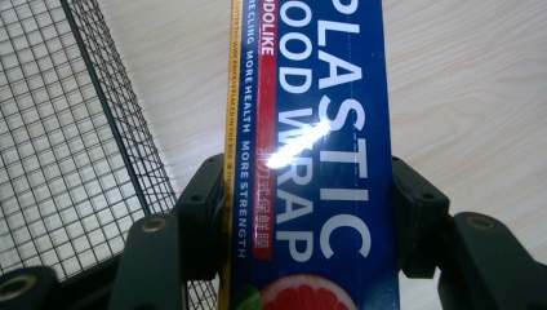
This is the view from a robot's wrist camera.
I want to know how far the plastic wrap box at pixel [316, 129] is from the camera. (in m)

0.080 m

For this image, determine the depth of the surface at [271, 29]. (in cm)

8.6 cm

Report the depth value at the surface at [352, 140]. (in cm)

8.0 cm

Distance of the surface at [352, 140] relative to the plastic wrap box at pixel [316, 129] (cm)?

1.1 cm

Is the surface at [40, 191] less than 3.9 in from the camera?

no

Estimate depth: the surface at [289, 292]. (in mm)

70 mm

